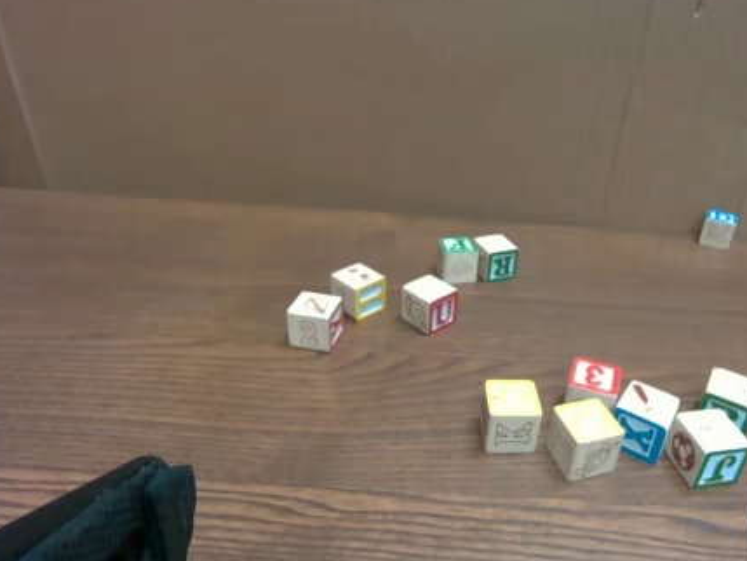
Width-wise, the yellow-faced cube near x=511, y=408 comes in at 3 centimeters.
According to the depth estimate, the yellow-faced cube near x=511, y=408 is 32 centimeters from the camera.
